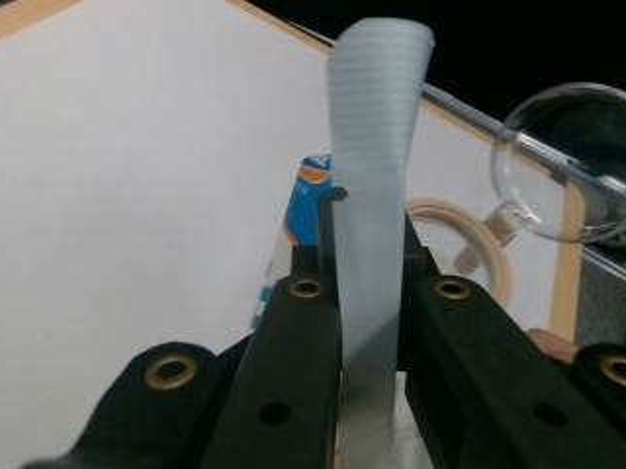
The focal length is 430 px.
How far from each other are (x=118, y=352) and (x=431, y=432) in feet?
0.738

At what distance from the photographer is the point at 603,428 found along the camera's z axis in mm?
49

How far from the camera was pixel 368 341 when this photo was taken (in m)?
0.076

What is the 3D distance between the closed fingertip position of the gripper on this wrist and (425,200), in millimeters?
145

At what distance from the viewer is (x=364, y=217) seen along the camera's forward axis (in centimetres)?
7.4

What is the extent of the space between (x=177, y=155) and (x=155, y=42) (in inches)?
5.52

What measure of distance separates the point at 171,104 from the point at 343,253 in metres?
0.332

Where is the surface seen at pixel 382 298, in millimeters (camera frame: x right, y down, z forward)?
(12, 11, 75)

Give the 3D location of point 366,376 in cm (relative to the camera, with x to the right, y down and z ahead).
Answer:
(1.0, 2.6, 7.6)

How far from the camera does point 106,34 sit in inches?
15.29

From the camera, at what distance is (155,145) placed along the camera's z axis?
33.5 cm

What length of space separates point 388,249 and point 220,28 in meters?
0.432

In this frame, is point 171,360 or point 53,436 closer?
point 171,360

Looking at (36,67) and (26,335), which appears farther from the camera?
(36,67)

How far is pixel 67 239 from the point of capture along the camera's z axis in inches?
10.93

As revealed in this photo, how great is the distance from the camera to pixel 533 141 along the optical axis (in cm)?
22.3

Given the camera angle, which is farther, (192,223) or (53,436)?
(192,223)

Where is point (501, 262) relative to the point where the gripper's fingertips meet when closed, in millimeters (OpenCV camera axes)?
(92, 14, 122)

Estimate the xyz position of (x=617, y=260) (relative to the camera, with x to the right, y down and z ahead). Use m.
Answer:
(0.964, 0.084, 1.303)

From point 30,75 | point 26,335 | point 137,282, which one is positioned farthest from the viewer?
point 30,75

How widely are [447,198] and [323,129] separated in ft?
0.423

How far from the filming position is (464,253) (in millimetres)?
245

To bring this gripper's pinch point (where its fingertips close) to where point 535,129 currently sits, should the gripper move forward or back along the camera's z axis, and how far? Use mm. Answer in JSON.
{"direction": "forward", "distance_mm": 108}

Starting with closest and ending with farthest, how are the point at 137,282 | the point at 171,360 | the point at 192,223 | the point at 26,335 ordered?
the point at 171,360
the point at 26,335
the point at 137,282
the point at 192,223

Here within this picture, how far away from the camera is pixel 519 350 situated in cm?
6.2

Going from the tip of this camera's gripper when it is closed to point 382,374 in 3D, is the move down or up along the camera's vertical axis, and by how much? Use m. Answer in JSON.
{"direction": "down", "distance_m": 0.023}

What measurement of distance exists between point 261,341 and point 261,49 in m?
0.421
